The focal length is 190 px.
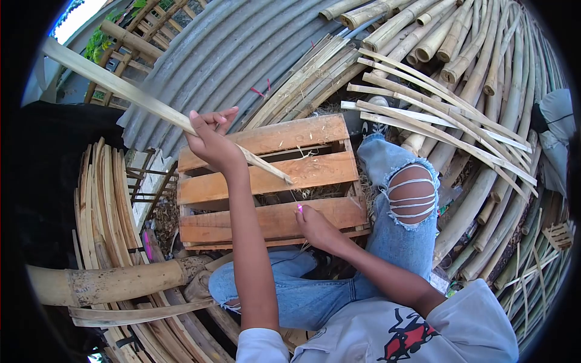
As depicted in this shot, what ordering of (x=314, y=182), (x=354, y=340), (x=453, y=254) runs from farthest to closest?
(x=453, y=254) > (x=314, y=182) > (x=354, y=340)

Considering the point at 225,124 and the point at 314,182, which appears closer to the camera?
the point at 225,124

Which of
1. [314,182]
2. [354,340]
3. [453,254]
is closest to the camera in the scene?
[354,340]

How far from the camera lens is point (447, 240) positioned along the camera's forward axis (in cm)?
43.4

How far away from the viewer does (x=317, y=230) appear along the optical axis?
356 millimetres

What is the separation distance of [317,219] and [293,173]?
7.06 inches

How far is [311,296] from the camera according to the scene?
42.6 cm

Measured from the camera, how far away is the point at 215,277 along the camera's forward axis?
1.293 feet

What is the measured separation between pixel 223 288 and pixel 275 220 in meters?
0.232

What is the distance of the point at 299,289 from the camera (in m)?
0.424

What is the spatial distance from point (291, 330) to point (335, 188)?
0.635 metres

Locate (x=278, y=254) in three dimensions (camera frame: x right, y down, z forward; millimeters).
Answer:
(-65, 264, 609)

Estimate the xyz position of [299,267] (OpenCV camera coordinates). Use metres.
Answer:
(0.007, 0.310, 0.592)

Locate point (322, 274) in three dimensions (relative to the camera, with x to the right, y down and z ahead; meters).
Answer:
(0.125, 0.472, 0.818)

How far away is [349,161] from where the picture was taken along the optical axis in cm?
50.6

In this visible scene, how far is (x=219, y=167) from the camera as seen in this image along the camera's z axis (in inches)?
10.59

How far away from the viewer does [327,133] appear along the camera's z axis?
0.529 metres

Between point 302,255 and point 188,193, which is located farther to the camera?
point 302,255

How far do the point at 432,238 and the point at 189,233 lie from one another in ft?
2.174

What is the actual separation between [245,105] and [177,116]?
75.9 centimetres

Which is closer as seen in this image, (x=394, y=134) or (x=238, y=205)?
(x=238, y=205)

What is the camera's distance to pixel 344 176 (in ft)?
1.639

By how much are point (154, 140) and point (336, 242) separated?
3.010ft
